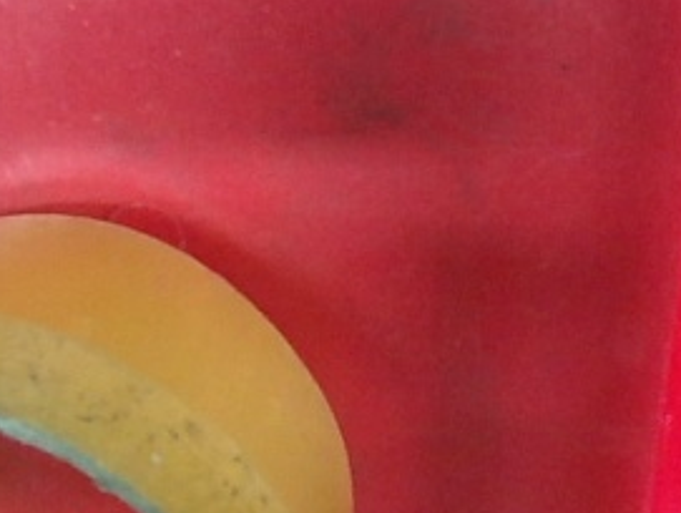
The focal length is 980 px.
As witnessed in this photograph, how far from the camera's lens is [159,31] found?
0.180m

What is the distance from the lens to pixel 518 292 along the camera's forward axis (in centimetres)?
19.8

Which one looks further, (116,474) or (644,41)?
(644,41)

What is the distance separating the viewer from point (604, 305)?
199 millimetres

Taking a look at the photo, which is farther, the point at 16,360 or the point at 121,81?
the point at 121,81

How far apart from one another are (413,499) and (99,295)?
10.7 cm

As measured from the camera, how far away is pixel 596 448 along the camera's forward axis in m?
0.210

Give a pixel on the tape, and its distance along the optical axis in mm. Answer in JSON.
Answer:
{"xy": [23, 348], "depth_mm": 119}

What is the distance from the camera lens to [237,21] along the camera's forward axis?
0.588 feet

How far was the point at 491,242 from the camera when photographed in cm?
19.4

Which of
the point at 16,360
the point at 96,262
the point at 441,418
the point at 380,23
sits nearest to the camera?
the point at 16,360

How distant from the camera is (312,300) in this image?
198 mm

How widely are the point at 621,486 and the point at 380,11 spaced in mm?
116

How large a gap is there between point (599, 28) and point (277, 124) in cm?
6.2

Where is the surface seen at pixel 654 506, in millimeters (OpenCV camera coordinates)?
(70, 56, 214)

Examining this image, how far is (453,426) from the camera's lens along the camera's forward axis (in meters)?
0.208

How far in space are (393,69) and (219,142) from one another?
3.6 centimetres

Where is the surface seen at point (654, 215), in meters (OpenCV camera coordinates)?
(0.062, -0.008, 0.192)
